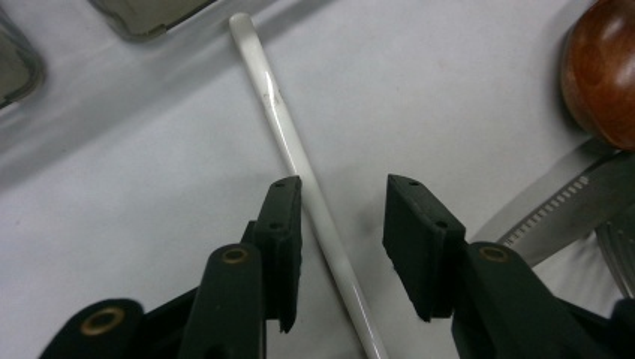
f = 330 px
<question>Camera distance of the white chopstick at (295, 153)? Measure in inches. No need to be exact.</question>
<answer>Roughly 5 in</answer>
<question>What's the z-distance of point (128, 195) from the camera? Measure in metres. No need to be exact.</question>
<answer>Roughly 0.11 m</answer>
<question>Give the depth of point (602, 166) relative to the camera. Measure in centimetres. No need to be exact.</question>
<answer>Roughly 12 cm</answer>
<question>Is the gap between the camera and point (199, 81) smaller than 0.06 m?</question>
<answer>No</answer>
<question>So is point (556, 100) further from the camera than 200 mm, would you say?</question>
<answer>No</answer>
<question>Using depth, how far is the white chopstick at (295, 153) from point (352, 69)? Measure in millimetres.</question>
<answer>Roughly 39 mm</answer>
